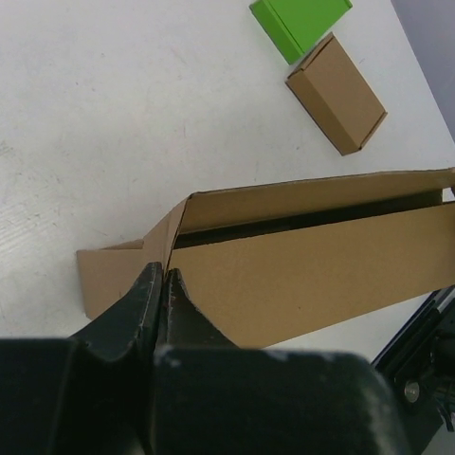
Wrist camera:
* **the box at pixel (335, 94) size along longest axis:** 13.4 cm
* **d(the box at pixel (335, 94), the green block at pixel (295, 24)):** 9.8 cm
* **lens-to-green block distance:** 45.0 cm
